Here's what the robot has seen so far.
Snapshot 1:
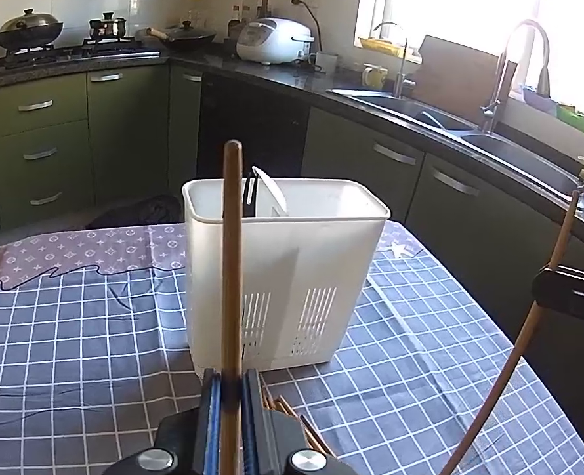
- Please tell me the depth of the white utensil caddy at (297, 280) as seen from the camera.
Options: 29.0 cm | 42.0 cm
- 29.0 cm
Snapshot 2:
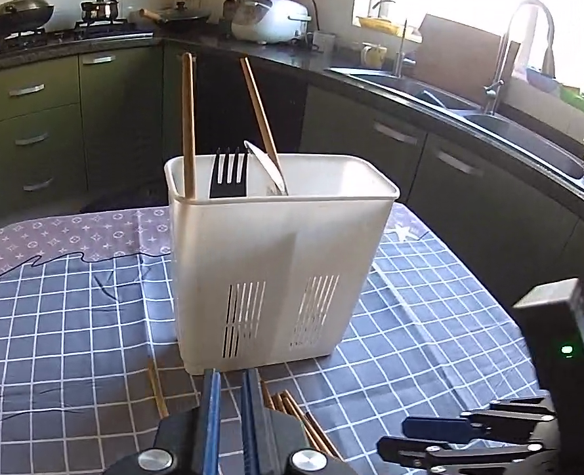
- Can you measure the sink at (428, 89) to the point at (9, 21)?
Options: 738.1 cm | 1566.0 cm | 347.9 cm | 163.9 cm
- 163.9 cm
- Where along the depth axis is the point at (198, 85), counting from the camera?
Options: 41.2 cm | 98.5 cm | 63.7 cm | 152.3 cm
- 152.3 cm
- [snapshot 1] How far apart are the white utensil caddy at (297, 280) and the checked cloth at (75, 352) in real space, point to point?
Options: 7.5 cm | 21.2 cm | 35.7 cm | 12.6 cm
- 21.2 cm
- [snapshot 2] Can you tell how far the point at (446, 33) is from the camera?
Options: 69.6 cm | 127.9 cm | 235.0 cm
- 127.9 cm
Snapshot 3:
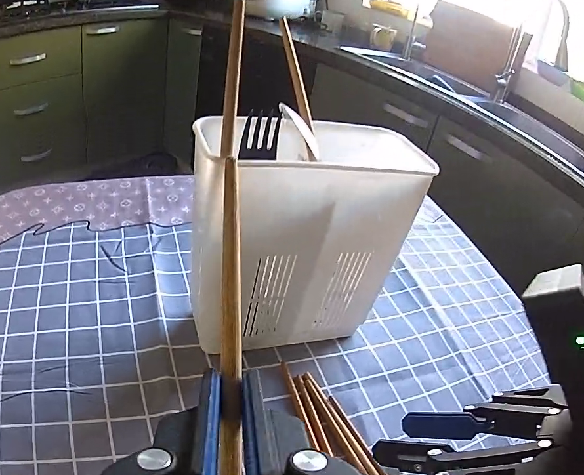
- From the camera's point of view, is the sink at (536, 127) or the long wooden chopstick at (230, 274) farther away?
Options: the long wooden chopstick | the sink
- the sink
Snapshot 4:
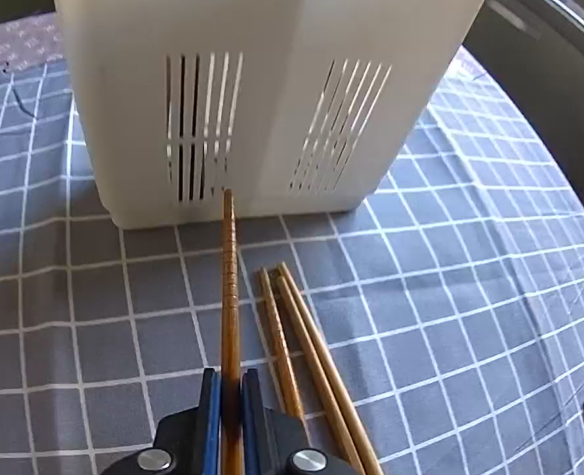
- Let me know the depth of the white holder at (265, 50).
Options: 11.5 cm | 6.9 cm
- 11.5 cm
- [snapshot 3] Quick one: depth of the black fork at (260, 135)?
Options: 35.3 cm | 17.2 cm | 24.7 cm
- 24.7 cm
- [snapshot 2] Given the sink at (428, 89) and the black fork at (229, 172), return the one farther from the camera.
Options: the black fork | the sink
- the sink
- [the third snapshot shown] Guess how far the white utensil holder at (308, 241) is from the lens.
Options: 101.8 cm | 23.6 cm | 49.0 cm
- 23.6 cm
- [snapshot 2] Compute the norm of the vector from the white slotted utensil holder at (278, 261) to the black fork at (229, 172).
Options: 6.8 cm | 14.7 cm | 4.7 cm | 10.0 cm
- 6.8 cm
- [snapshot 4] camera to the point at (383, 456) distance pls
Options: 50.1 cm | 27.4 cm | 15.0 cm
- 15.0 cm
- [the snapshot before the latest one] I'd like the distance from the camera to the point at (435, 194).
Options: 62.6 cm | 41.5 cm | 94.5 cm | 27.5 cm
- 94.5 cm
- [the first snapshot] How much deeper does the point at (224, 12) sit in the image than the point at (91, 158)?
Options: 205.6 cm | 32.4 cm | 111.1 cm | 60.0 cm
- 32.4 cm
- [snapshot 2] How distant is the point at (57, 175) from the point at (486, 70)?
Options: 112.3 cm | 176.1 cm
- 176.1 cm
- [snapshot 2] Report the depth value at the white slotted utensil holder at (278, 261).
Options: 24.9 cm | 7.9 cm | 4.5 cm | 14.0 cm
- 24.9 cm
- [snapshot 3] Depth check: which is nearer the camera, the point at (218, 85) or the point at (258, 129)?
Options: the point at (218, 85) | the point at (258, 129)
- the point at (258, 129)
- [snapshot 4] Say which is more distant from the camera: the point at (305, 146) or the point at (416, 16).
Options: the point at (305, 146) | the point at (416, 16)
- the point at (305, 146)
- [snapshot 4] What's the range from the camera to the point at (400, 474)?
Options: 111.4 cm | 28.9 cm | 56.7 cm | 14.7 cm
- 14.7 cm
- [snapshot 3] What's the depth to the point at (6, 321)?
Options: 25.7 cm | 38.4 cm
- 25.7 cm
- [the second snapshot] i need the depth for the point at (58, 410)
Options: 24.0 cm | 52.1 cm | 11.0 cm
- 24.0 cm
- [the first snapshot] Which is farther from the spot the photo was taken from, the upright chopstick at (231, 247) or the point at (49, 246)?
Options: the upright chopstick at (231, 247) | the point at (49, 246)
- the point at (49, 246)
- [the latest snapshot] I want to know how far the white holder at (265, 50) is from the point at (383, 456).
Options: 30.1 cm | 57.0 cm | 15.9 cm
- 15.9 cm
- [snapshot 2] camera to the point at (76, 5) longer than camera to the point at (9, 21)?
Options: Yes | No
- Yes
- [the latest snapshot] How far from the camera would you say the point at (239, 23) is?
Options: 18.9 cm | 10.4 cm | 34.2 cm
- 10.4 cm
